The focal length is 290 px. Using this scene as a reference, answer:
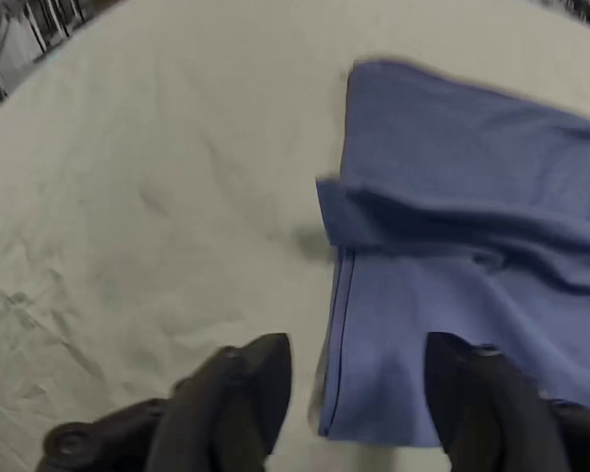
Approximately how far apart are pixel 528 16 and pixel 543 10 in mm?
219

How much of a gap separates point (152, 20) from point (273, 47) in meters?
0.30

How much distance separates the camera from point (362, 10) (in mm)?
330

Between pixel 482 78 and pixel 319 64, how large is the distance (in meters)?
0.18

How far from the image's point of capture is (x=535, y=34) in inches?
12.12

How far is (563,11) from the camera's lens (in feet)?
7.40

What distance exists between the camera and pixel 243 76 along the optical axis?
0.26m

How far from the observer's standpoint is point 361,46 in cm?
26.9

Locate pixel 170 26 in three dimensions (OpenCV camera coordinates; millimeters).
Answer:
(-209, -307, 349)

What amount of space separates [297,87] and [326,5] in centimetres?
23.1

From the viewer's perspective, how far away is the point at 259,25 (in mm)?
315

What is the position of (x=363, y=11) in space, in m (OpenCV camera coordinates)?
(0.083, -0.322, 0.327)

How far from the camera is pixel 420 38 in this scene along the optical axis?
0.915 feet

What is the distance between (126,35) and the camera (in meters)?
0.36

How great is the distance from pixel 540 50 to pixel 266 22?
42.4cm

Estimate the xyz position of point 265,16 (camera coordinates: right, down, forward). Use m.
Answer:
(-0.057, -0.302, 0.331)

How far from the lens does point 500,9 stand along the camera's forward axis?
366 mm
